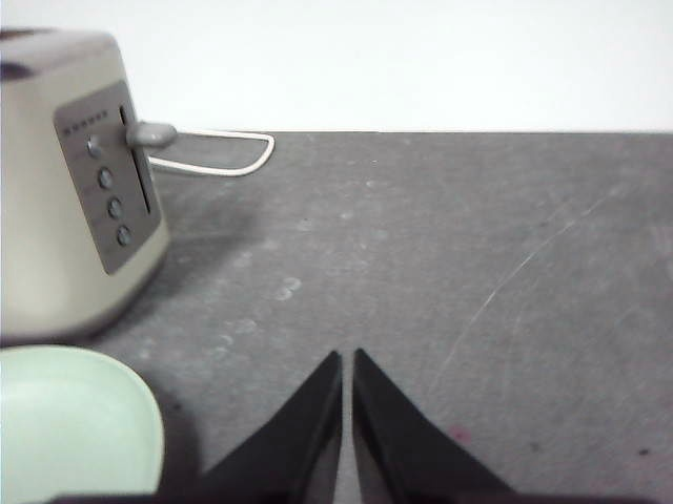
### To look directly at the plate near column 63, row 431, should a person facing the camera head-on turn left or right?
right

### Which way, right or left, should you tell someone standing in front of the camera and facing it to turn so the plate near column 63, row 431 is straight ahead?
right

